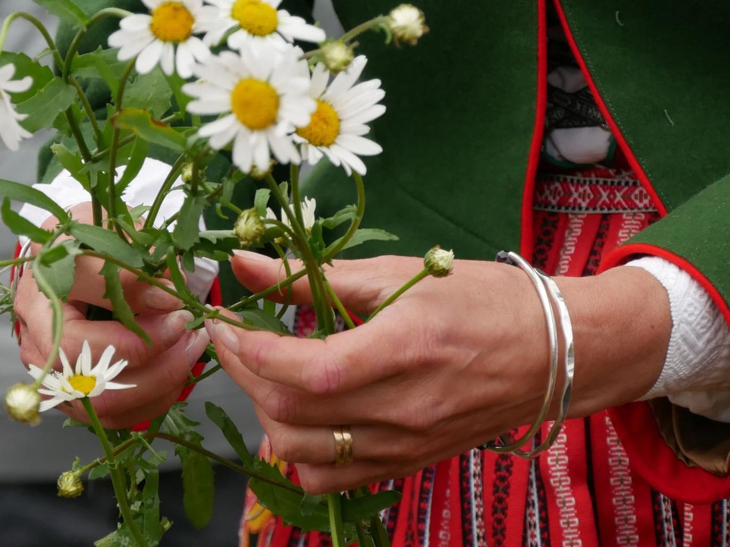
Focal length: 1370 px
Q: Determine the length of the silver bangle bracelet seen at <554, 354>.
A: 7.4cm
